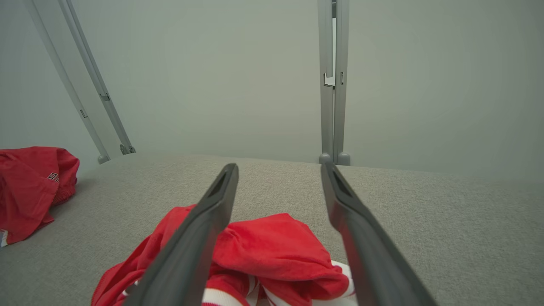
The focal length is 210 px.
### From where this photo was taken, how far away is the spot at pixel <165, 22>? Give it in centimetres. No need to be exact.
62

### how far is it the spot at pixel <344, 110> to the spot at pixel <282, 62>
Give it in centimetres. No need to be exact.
22

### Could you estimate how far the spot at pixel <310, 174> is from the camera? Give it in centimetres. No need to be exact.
37

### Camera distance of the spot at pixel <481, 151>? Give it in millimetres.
526

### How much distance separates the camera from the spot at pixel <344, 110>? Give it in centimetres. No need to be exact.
59

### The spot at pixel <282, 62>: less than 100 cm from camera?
yes

